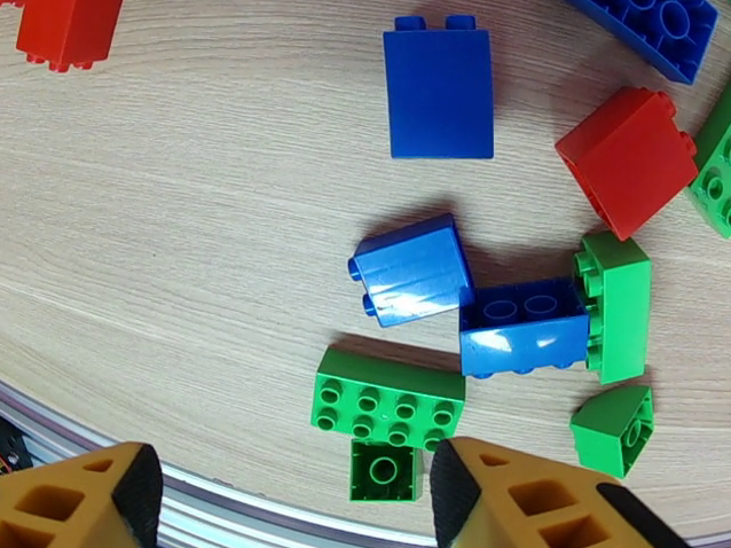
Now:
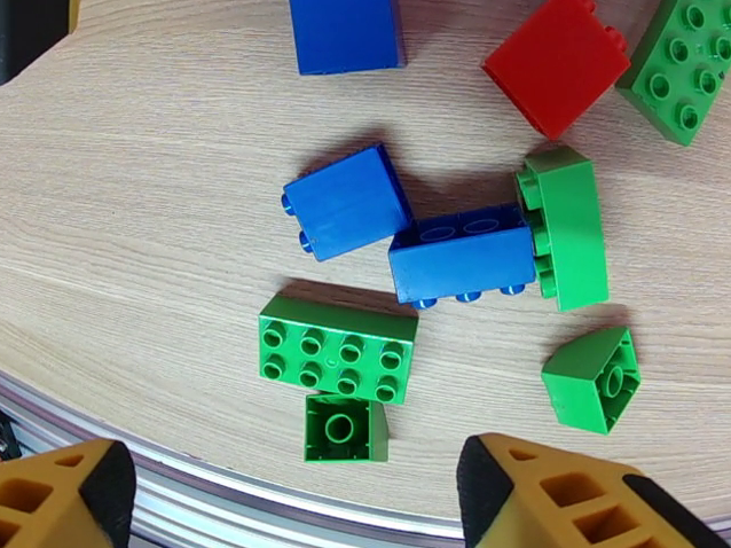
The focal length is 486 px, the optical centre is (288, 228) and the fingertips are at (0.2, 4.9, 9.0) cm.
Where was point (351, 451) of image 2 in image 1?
[393, 491]
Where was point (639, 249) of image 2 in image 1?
[668, 318]
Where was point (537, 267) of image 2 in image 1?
[588, 345]
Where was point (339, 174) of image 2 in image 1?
[414, 250]
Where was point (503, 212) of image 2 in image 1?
[559, 289]
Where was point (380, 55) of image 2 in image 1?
[478, 148]
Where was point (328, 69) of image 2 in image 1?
[422, 155]
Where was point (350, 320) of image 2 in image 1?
[403, 378]
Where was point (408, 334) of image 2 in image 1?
[458, 392]
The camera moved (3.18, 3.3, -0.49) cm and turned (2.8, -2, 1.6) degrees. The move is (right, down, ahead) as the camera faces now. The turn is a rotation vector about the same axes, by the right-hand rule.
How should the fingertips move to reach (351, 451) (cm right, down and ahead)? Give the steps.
In image 1: (393, 491)
Lens distortion: too large to triangulate
Depth by eye ~ 19.5 cm
Right of the camera ~ 2.8 cm
Down from the camera ~ 9.8 cm
From the fingertips = (right, down, depth) - fingertips = (2.8, 9.8, 19.5) - (0.2, 4.9, 9.0) = (2.6, 4.9, 10.5) cm
Between the fingers? no
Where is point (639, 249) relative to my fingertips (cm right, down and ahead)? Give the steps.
In image 1: (668, 318)
Lens distortion: too large to triangulate
Depth by eye ~ 15.0 cm
Right of the camera ~ 13.8 cm
Down from the camera ~ 0.8 cm
From the fingertips = (right, down, depth) - fingertips = (13.8, 0.8, 15.0) - (0.2, 4.9, 9.0) = (13.6, -4.1, 6.0) cm
Between the fingers? no
